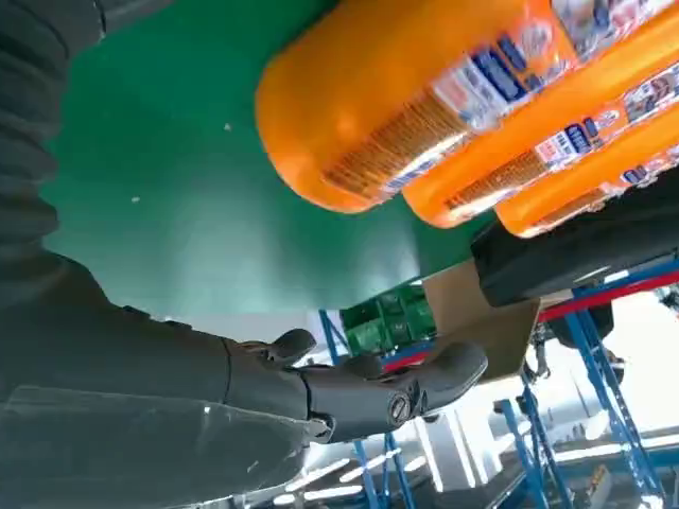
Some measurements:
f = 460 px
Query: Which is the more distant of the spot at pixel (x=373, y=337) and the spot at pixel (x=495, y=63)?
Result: spot at pixel (x=373, y=337)
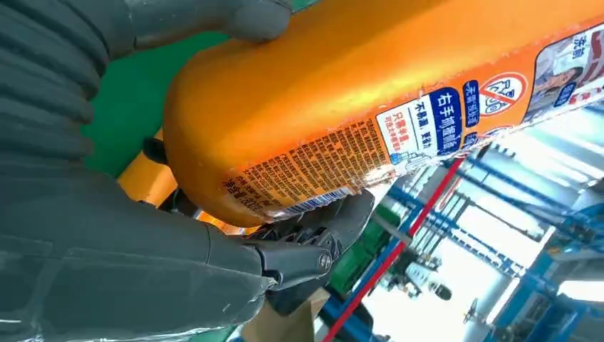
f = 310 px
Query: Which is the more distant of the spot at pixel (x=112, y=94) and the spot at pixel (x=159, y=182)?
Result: spot at pixel (x=159, y=182)
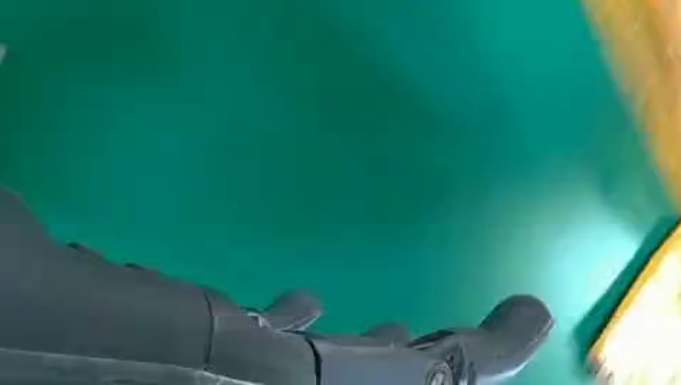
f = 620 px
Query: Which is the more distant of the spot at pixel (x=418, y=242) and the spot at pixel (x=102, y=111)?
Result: spot at pixel (x=418, y=242)
